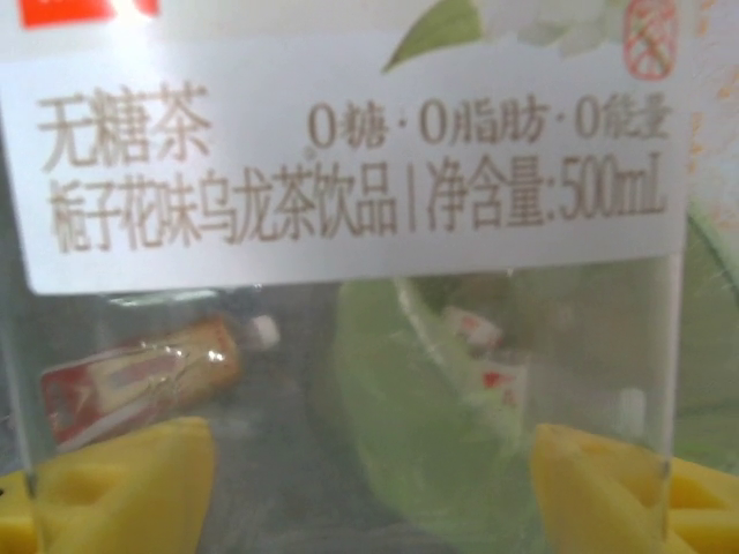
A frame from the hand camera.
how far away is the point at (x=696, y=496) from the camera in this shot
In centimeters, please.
Around 7 centimeters
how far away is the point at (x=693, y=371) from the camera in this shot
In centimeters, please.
Around 29 centimeters
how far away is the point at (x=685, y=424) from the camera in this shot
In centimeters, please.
Around 27 centimeters
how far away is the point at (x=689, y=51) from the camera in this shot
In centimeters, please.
Around 31 centimeters
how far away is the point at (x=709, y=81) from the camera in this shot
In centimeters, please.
Around 31 centimeters
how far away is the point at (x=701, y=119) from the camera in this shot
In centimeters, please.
Around 32 centimeters
